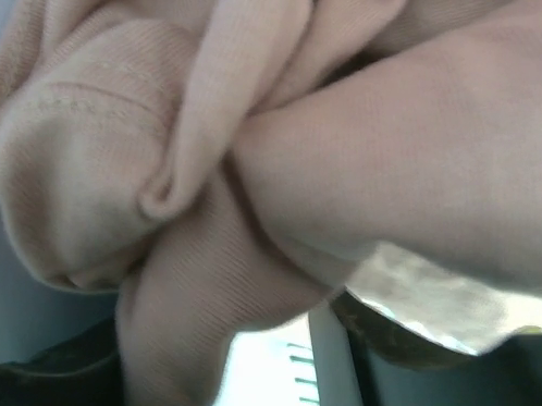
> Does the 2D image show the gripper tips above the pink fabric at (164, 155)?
No.
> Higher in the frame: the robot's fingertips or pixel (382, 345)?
The robot's fingertips.
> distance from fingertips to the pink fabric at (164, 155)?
Approximately 3.5 inches.
